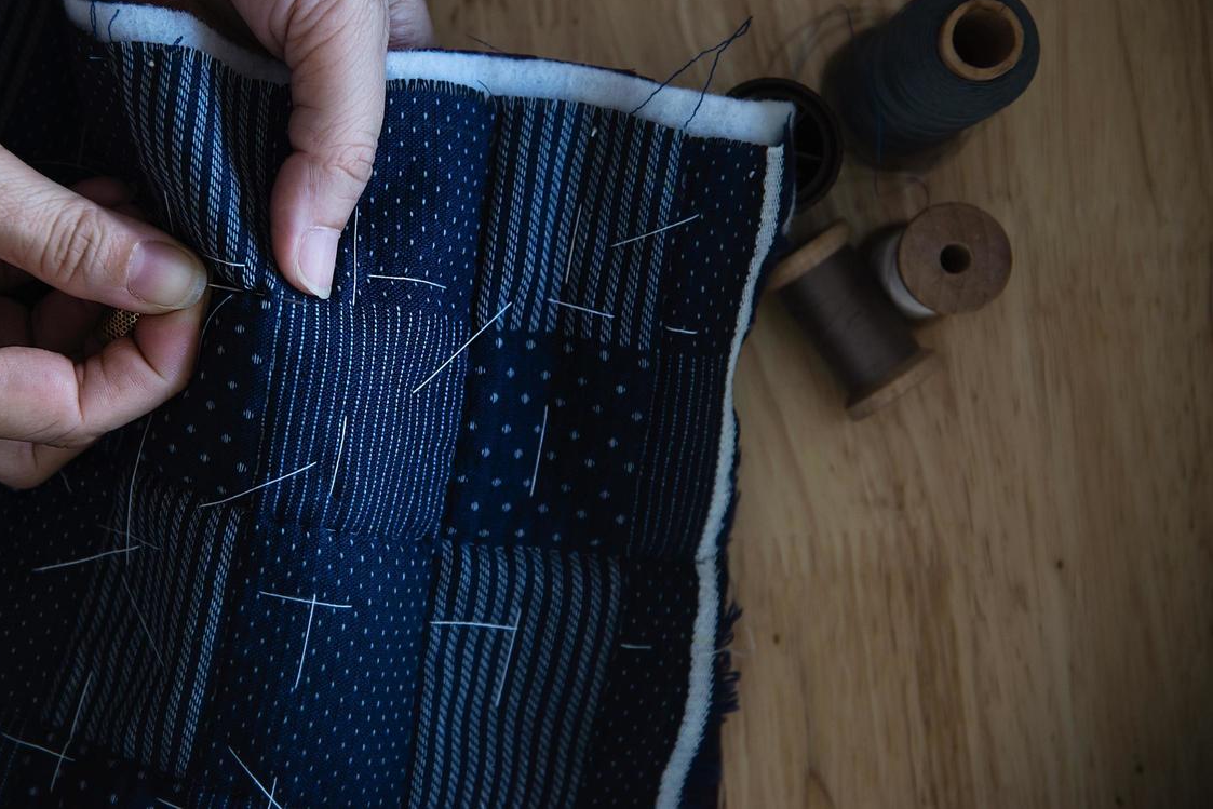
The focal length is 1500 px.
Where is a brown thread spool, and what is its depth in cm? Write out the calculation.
Position in the image: (850, 321)
Endpoints: (803, 245), (898, 395)
Span in pixels = √((898 − 803)² + (395 − 245)²) = 178 px
Real span ≈ 4.3 cm
Depth = focal length × real span / span in pixels = 1500 × 4.3 / 178 = 36.2 cm
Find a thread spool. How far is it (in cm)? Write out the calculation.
Position in the image: (934, 71)
Endpoints: (849, 131), (1025, 8)
Span in pixels = √((1025 − 849)² + (131 − 8)²) = 215 px
Real span ≈ 4.9 cm
Depth = focal length × real span / span in pixels = 1500 × 4.9 / 215 = 34.2 cm
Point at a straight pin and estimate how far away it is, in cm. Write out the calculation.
Position in the image: (258, 486)
Endpoints: (196, 510), (319, 462)
Span in pixels = √((319 − 196)² + (510 − 462)²) = 132 px
Real span ≈ 2.9 cm
Depth = focal length × real span / span in pixels = 1500 × 2.9 / 132 = 33.0 cm
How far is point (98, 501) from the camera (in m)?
0.350
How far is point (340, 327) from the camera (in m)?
0.329
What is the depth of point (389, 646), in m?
0.336
